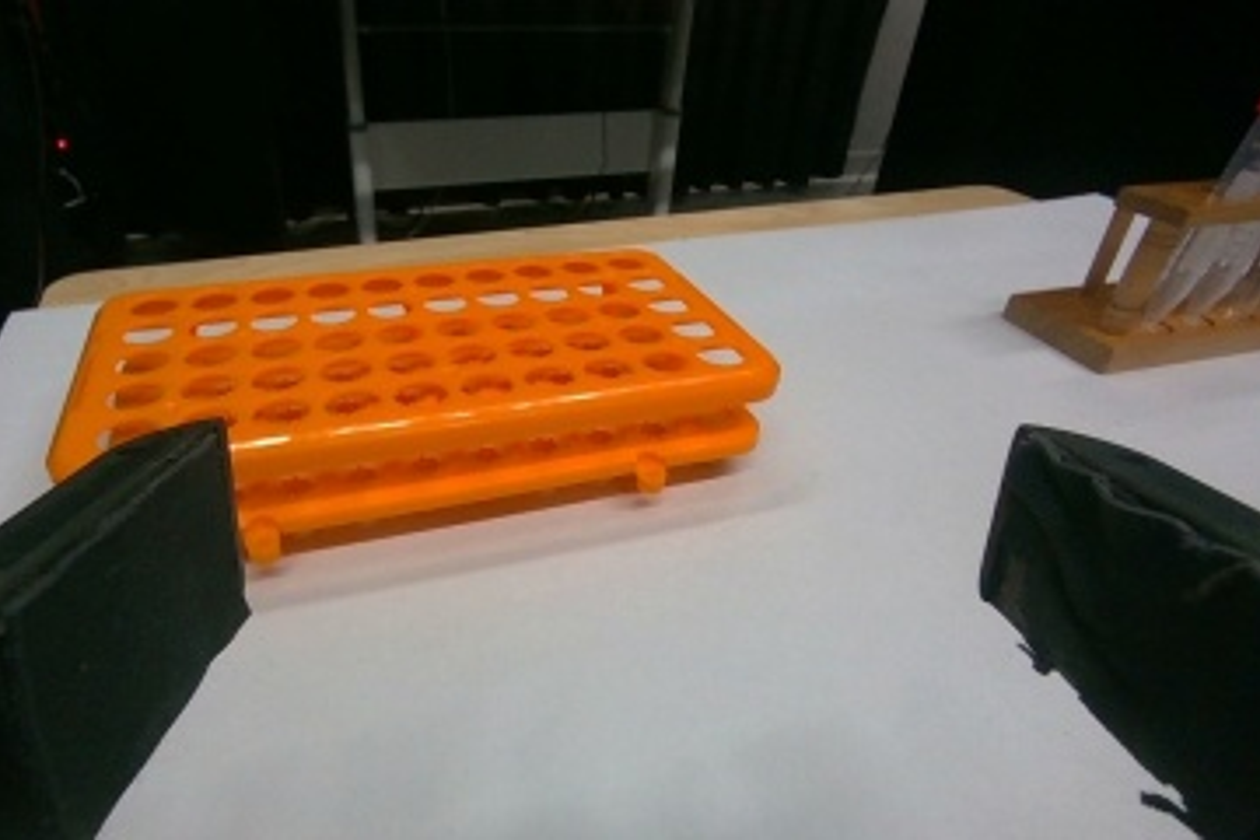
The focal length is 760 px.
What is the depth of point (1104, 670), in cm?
7.3
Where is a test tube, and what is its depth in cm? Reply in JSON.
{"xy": [1216, 253], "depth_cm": 37.4}
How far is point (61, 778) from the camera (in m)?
0.061
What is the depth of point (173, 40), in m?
1.526
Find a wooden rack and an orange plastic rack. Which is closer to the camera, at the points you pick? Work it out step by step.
Wooden rack: pixel (1083, 320), depth ≈ 40.2 cm
Orange plastic rack: pixel (439, 386), depth ≈ 26.3 cm
Compare the depths: 26.3 < 40.2
Answer: orange plastic rack
